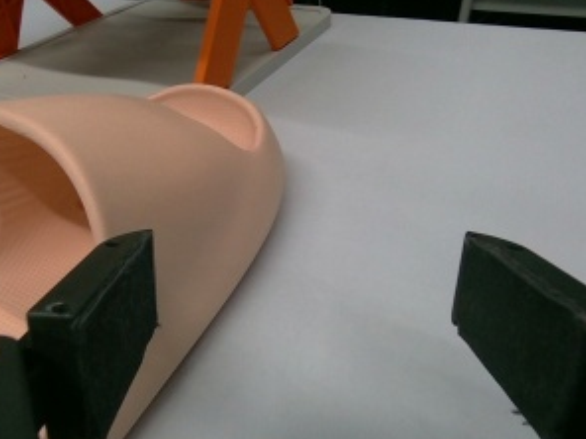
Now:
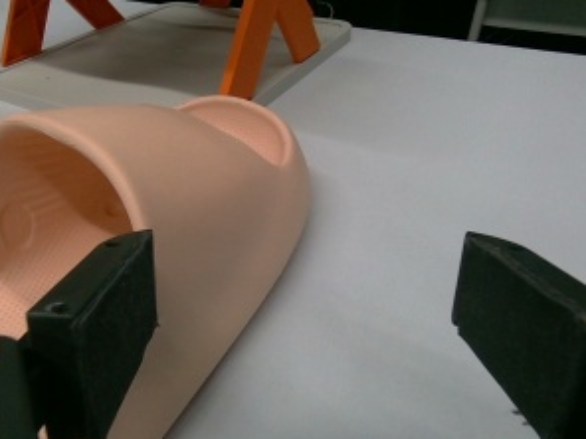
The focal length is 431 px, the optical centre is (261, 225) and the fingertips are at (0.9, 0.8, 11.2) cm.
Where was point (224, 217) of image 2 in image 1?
[190, 204]
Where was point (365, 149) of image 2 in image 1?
[342, 132]
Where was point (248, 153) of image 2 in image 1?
[218, 139]
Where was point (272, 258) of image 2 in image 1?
[243, 243]
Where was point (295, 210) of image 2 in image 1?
[268, 195]
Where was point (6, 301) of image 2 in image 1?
out of view
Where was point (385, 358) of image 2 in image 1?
[364, 342]
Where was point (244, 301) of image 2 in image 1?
[215, 288]
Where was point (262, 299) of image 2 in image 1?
[235, 285]
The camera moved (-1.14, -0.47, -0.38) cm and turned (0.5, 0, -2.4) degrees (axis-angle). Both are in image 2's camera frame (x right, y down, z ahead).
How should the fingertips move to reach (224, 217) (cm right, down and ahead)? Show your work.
In image 1: (190, 204)
Lens distortion: small
Without the rotation = (190, 204) rotated by (-0.5, 0, 2.4) degrees = (191, 205)
Disparity in x = 191 - 224 = -33 px
Pixels from centre = 191 - 261 = -70 px
Depth = (focal length * move right - pixels from centre * move ahead) / disparity = (431 * (-1.14) - (-70) * (-0.38)) / (-33) = (-491.34 - 26.6) / (-33) = -517.94 / (-33) = 15.7 cm
Right of the camera = (x - centre x) * depth / focal length = (224 - 261) * 15.7 / 431 = -1.3 cm
Down from the camera = (y - centre y) * depth / focal length = (217 - 225) * 15.7 / 431 = -0.3 cm
From the fingertips = (right, down, depth) - fingertips = (-1.3, -0.3, 15.7) - (0.9, 0.8, 11.2) = (-2.2, -1.1, 4.5) cm
Would closing now pinch that exact spot? no
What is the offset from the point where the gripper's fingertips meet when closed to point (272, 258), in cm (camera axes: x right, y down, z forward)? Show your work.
In image 1: (243, 243)
Lens distortion: small
Without the rotation = (243, 243) rotated by (-0.5, 0, 2.4) degrees = (242, 246)
Disparity in x = 242 - 272 = -30 px
Pixels from centre = 242 - 261 = -19 px
Depth = (focal length * move right - pixels from centre * move ahead) / disparity = (431 * (-1.14) - (-19) * (-0.38)) / (-30) = (-491.34 - 7.22) / (-30) = -498.56 / (-30) = 16.6 cm
Right of the camera = (x - centre x) * depth / focal length = (272 - 261) * 16.6 / 431 = 0.4 cm
Down from the camera = (y - centre y) * depth / focal length = (258 - 225) * 16.6 / 431 = 1.3 cm
From the fingertips = (right, down, depth) - fingertips = (0.4, 1.3, 16.6) - (0.9, 0.8, 11.2) = (-0.5, 0.5, 5.4) cm
Would closing now pinch that exact spot? no
